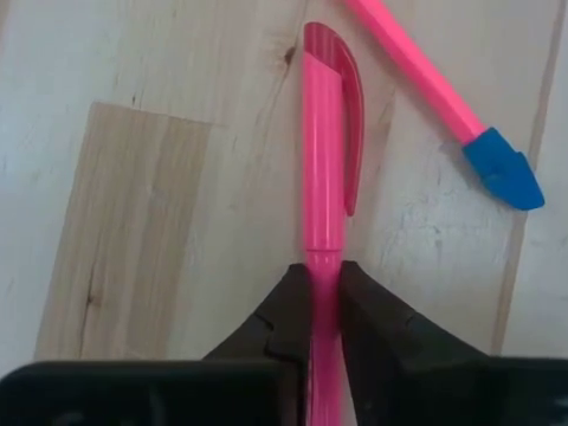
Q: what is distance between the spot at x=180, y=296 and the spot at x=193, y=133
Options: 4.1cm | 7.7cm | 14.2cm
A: 4.1cm
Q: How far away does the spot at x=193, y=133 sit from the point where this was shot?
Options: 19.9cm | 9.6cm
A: 9.6cm
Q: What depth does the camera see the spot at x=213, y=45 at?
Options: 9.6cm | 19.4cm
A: 9.6cm
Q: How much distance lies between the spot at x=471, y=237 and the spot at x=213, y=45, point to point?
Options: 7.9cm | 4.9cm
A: 7.9cm
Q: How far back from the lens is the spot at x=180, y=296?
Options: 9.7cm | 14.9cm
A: 9.7cm
